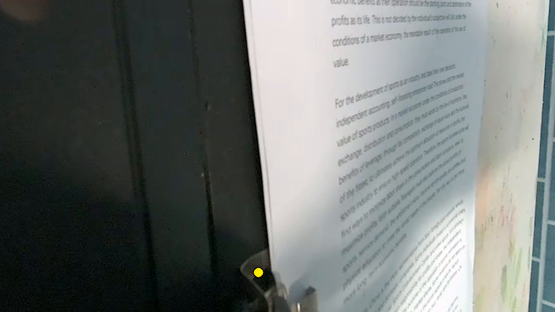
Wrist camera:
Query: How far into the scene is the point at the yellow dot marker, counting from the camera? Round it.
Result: ~10 cm
